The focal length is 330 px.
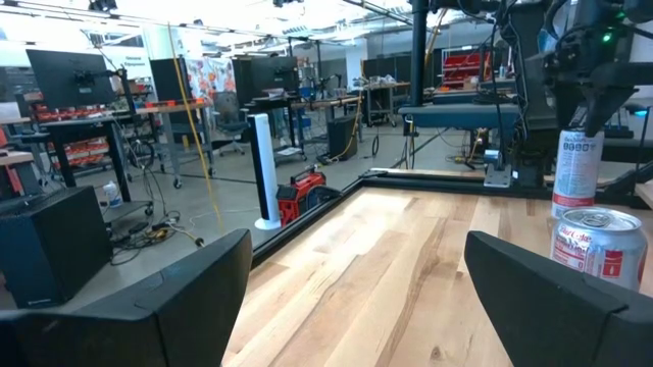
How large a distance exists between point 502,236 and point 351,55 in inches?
188.68

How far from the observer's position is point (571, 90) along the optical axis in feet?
1.75

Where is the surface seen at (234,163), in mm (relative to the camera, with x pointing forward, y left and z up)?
(4572, 1318, 325)

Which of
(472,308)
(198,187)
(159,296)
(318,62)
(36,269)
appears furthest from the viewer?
(318,62)

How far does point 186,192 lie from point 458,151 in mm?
2996

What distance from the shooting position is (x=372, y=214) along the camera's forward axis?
0.66 meters

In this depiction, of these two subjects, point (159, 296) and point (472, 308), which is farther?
point (472, 308)

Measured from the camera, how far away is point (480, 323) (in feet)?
1.15

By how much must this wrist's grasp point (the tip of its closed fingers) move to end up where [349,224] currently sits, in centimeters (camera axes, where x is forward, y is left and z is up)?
(51.9, -2.8, -5.2)

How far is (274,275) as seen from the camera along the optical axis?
1.567 feet

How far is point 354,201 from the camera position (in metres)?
0.75

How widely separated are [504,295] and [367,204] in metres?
0.64

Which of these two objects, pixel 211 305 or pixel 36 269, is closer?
pixel 211 305

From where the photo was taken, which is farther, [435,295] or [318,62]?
[318,62]

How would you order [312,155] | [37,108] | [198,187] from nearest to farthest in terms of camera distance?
1. [37,108]
2. [198,187]
3. [312,155]

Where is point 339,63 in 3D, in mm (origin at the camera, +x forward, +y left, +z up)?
(4935, -147, 1847)

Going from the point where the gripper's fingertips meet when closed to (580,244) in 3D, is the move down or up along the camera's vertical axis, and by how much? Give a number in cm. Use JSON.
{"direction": "down", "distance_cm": 3.2}

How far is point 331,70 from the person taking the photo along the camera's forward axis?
4966 mm

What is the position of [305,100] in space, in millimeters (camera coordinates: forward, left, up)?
(4372, 315, 1147)

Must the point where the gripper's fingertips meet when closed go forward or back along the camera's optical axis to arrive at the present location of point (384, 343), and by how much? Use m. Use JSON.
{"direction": "forward", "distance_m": 0.227}

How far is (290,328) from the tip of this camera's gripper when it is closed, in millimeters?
301

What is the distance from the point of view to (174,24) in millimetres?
4586

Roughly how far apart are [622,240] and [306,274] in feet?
1.16

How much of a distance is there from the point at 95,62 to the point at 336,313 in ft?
8.75

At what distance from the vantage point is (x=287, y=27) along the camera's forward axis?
4817 mm

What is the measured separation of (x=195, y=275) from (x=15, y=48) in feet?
17.00

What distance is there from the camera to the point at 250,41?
4.90 metres
